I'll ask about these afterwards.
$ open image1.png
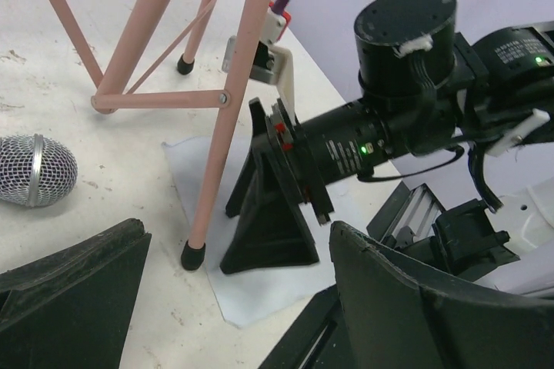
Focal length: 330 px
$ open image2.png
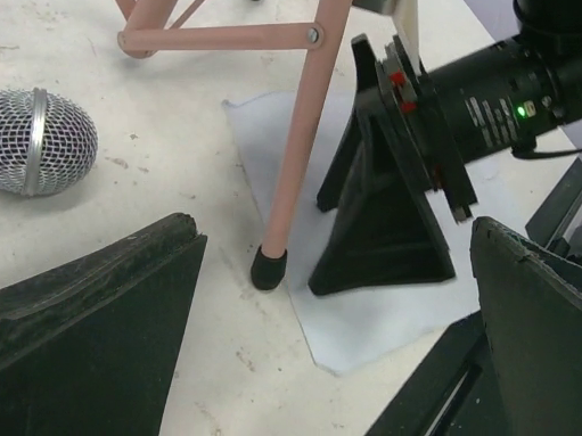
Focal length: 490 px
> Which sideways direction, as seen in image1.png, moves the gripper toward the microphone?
left
